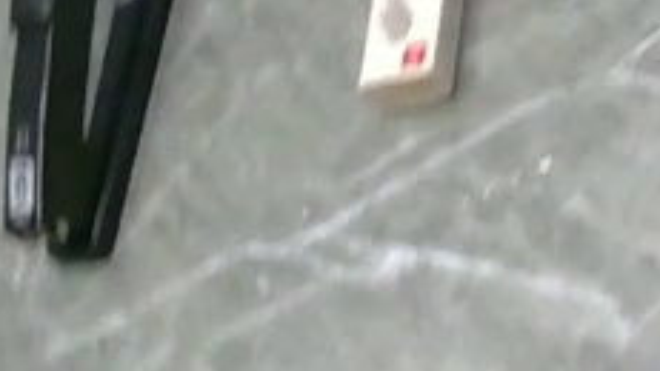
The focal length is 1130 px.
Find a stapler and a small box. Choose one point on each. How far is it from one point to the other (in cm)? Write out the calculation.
Stapler: pixel (70, 172), depth ≈ 43.8 cm
Small box: pixel (418, 1), depth ≈ 38.7 cm
Difference across the image ≈ 14.7 cm
Depth difference = 43.8 - 38.7 = 5.1 cm
Distance = √(difference across the image² + depth difference²) = √(14.7² + 5.1²) = 15.6 cm
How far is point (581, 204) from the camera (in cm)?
34.8
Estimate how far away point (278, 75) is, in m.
0.434
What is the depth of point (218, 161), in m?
0.436
